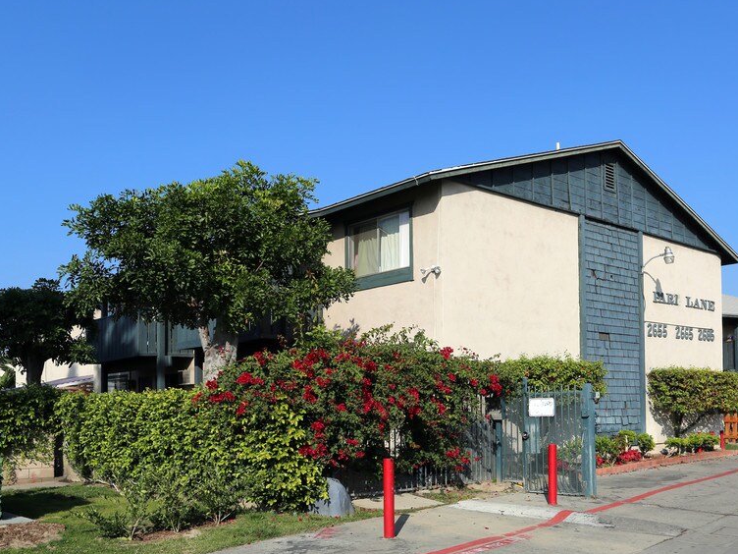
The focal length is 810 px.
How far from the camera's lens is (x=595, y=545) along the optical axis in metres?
9.97

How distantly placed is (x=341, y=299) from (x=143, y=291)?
4.99 meters

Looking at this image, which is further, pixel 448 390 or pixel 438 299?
pixel 438 299

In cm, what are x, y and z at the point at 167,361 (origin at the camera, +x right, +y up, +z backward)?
(-664, -280, -2669)

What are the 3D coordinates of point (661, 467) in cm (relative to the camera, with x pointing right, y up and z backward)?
(714, -463, -1945)

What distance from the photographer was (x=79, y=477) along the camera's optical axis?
19083mm

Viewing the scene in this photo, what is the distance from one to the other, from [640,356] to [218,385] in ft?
49.0

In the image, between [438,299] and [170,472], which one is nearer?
[170,472]

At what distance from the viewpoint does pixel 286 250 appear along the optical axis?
1574 cm

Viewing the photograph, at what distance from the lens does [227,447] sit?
12.6 meters

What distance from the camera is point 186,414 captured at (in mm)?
14156

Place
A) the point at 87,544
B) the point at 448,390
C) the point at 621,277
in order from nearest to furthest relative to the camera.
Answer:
the point at 87,544
the point at 448,390
the point at 621,277

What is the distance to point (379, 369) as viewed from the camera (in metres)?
12.8

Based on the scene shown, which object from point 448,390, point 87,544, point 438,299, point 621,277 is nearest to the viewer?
point 87,544

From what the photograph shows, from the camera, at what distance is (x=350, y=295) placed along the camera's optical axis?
1824cm

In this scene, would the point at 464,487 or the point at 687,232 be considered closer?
the point at 464,487

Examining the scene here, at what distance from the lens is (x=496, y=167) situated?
1865 centimetres

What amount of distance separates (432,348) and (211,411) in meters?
5.82

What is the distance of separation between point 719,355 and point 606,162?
362 inches

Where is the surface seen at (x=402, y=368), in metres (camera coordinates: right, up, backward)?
(0.56, -1.52, -13.30)

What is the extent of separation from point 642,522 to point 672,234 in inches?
623

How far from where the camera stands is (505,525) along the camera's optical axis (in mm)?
11410

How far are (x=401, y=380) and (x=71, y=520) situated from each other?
563cm
